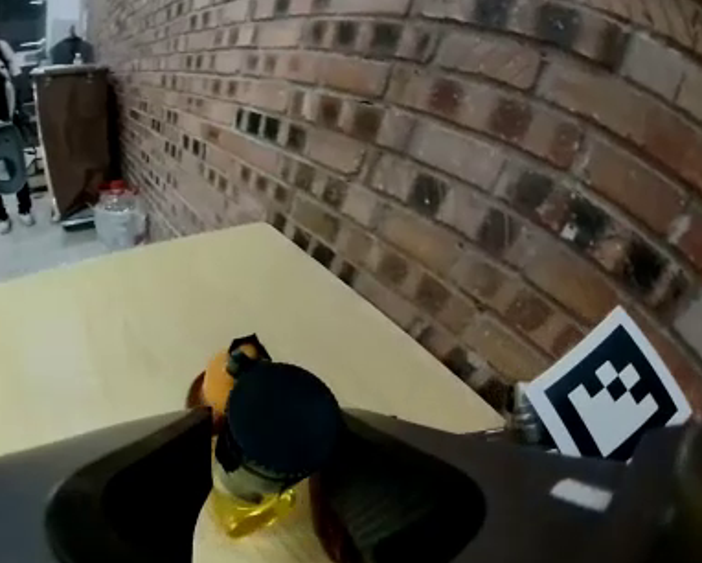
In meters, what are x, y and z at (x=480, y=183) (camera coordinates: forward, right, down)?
(0.328, 0.158, -0.114)

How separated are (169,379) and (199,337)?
68 mm

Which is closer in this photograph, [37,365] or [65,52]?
[37,365]

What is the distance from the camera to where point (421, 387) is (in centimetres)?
37.1

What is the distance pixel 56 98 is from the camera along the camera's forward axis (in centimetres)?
71.9

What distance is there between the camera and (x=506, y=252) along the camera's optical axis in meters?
0.34

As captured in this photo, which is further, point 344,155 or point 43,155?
point 43,155

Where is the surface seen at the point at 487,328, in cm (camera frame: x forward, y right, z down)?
(37.3, 18.4, 6.1)

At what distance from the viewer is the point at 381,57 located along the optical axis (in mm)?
335

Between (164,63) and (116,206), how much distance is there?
2.446ft

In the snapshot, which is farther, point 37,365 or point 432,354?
point 432,354

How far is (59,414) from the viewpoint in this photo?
0.15 metres

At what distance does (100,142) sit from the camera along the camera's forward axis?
3.537 feet

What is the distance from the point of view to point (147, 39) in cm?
69.4

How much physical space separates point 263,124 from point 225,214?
285 mm

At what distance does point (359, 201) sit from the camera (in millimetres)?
434

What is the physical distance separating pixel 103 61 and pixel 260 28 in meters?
2.12

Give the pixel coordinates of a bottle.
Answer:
(278, 414)
